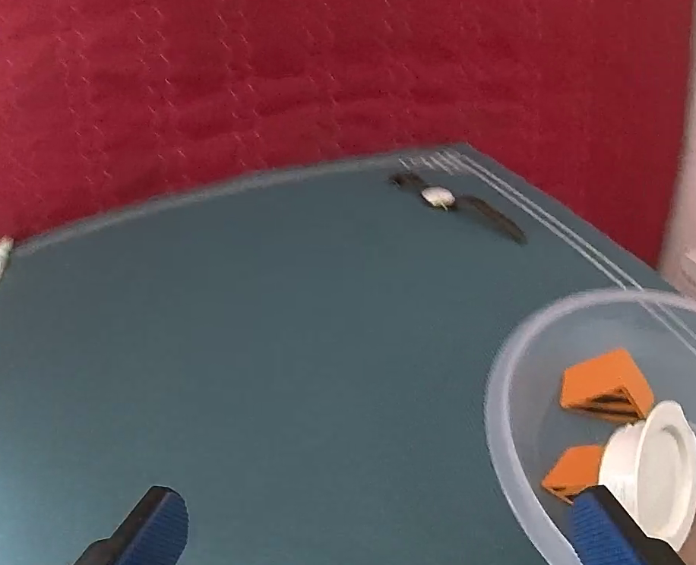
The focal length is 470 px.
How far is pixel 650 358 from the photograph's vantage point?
25.3 cm

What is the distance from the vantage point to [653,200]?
76.9 centimetres

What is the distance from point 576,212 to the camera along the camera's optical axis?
2.401 feet

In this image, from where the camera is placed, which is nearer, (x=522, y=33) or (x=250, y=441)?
(x=250, y=441)

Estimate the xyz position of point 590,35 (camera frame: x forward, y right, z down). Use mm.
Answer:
(580, 357, -399)

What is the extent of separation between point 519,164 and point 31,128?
0.682m

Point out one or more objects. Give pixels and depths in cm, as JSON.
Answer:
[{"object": "wristwatch", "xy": [456, 203], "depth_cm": 45.2}, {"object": "red quilted cushion", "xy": [228, 10], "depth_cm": 47.8}]

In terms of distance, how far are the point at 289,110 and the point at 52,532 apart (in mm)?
513

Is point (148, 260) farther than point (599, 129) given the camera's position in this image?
No

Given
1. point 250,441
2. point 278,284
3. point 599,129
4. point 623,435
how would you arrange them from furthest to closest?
point 599,129 → point 278,284 → point 250,441 → point 623,435

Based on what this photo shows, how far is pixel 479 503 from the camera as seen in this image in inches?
7.54

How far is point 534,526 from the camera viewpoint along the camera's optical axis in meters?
0.145

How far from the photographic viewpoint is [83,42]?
44.5 centimetres

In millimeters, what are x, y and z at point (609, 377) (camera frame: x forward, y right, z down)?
(217, 138, 47)

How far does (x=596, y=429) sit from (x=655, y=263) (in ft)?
2.765

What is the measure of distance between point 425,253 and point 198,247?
211 mm

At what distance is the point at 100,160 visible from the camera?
1.699ft

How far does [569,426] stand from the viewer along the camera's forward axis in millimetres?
219
